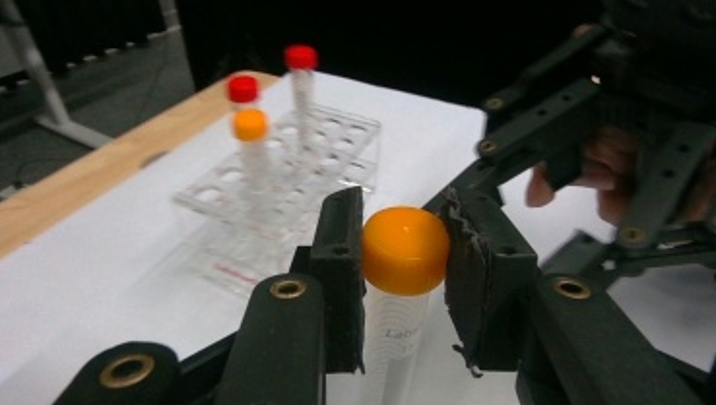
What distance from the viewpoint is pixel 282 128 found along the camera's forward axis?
347 millimetres

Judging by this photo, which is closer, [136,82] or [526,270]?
[526,270]

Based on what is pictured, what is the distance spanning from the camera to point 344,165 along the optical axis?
12.12 inches

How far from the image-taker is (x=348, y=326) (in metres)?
0.077

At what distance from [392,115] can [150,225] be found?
0.973 feet

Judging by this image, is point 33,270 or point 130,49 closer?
point 33,270

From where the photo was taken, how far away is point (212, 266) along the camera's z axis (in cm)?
30.8

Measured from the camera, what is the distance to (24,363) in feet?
0.838

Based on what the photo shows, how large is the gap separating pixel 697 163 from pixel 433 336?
0.617 ft

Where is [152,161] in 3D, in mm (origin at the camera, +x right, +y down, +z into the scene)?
(-221, -44, 457)

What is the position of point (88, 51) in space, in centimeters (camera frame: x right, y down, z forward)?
(-133.1, -74.7, 210.1)

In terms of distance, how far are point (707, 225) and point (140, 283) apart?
0.322 metres

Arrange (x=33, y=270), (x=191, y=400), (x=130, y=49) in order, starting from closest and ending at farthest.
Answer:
(x=191, y=400) < (x=33, y=270) < (x=130, y=49)

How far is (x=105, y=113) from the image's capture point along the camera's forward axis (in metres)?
1.759

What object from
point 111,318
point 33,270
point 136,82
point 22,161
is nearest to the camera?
point 111,318

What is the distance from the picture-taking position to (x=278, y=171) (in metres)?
0.299

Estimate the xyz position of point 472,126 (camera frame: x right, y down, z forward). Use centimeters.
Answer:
(13.5, -8.9, 49.6)

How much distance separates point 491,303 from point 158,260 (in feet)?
1.007

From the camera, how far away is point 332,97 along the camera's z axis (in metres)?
0.546

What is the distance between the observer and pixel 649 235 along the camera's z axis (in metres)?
0.120

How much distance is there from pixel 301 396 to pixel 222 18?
5.001ft

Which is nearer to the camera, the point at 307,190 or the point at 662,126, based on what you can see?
the point at 662,126
